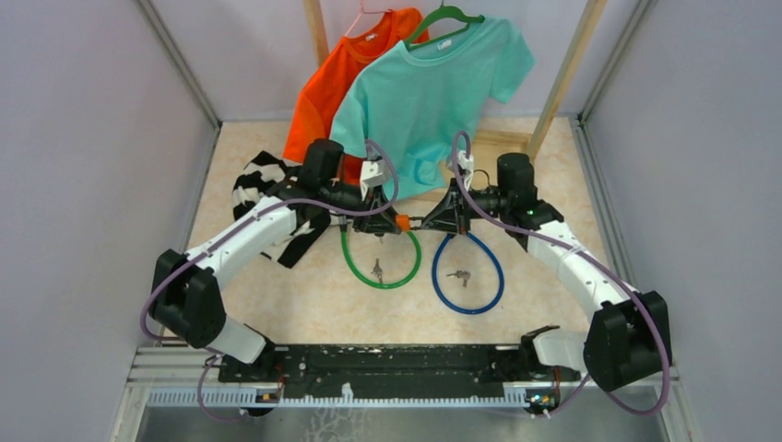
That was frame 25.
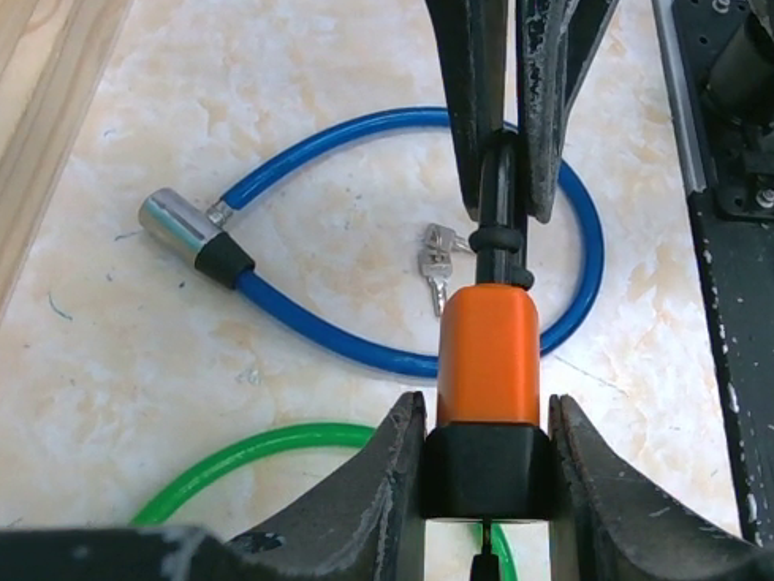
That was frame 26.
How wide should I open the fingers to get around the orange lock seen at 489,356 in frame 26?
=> Roughly 1.8 cm
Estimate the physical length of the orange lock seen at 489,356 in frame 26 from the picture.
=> Roughly 2.5 cm
